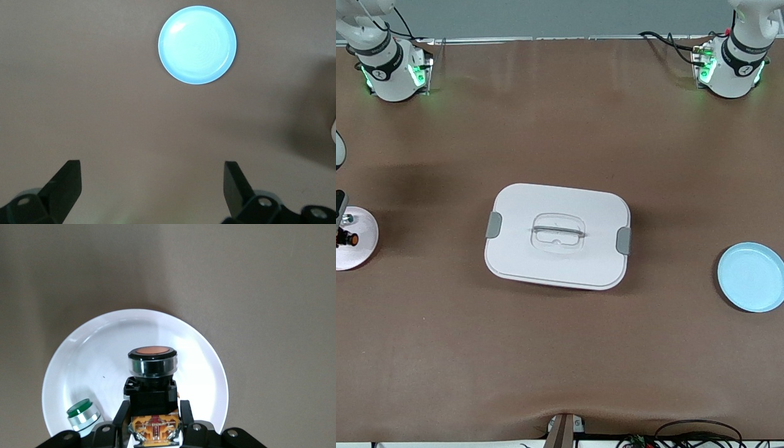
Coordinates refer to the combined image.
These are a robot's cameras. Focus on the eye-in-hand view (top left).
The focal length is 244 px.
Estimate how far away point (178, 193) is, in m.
0.67
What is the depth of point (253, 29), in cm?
57.3
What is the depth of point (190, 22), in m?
0.58
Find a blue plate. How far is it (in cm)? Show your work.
Pixel: (197, 45)
Edge pixels: (169, 72), (225, 17)
Apparent size = √((225 - 169)² + (72 - 17)²) = 78 px
Real size ≈ 18.5 cm
Depth = focal length × real size / apparent size = 244 × 18.5 / 78 = 57.9 cm
